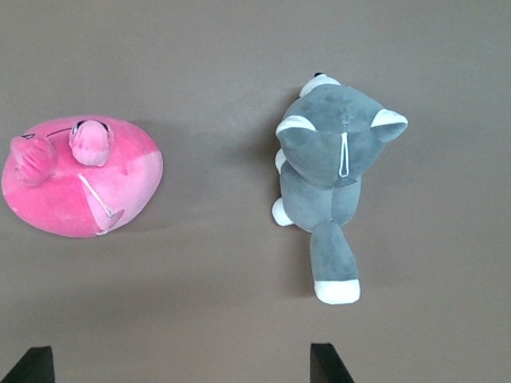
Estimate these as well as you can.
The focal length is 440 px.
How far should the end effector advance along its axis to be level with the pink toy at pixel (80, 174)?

29.8 centimeters ahead.

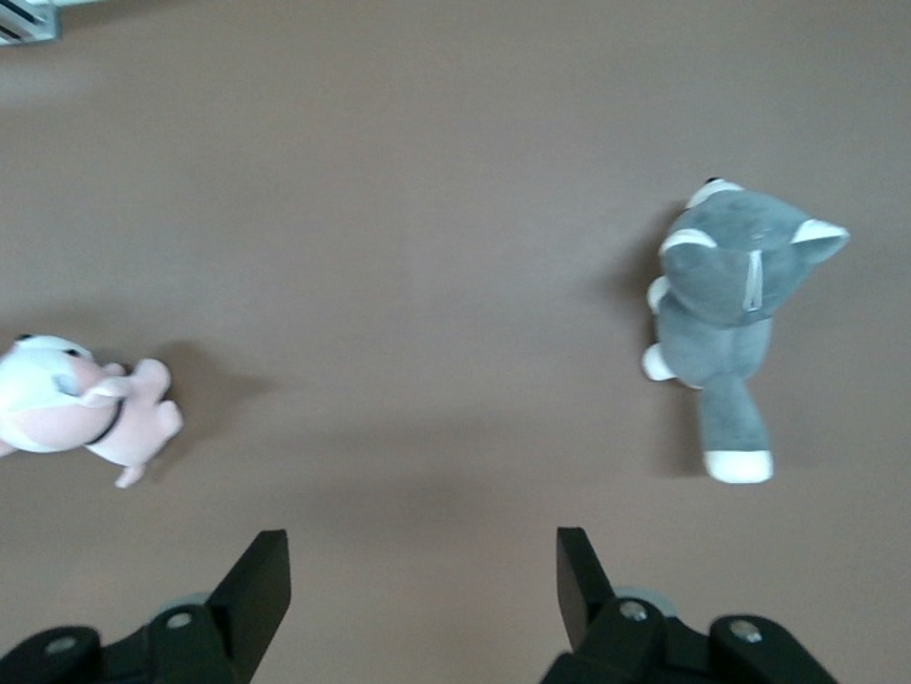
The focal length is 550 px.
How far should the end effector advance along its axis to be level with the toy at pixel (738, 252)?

28.5 centimeters ahead.

